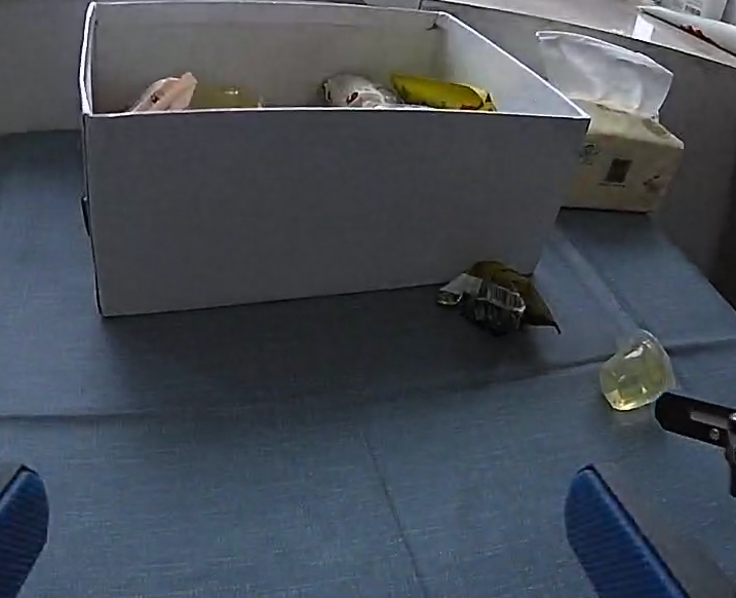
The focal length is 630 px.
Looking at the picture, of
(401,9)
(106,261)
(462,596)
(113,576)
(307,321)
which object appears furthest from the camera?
(401,9)

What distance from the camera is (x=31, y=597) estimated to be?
7.94 inches

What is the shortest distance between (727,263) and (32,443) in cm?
95.1

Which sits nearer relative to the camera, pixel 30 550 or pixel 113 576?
pixel 30 550

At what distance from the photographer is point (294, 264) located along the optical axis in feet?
1.145

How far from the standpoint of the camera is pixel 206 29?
0.434 metres

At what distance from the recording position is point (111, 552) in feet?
0.741

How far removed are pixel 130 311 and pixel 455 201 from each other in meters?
0.194

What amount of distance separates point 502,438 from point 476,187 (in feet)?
0.469

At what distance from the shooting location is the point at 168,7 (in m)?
0.412

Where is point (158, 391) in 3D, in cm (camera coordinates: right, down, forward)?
(-10.2, 4.6, 29.5)

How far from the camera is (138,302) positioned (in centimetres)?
32.7

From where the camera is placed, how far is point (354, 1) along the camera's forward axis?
0.486 meters

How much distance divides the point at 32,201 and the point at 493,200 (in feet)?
1.020

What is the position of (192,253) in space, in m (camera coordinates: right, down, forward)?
(-0.091, -0.024, 0.318)

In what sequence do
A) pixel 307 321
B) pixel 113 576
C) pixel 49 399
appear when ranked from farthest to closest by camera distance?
1. pixel 307 321
2. pixel 49 399
3. pixel 113 576

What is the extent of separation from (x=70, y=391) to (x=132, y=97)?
0.859 feet

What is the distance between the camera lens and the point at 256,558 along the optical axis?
24.0 centimetres

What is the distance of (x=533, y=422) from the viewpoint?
0.326 metres

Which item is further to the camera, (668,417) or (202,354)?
(202,354)

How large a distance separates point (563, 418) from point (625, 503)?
0.247m

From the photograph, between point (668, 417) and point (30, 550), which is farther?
point (668, 417)

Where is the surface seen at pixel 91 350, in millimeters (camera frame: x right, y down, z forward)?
(-143, 28, 305)
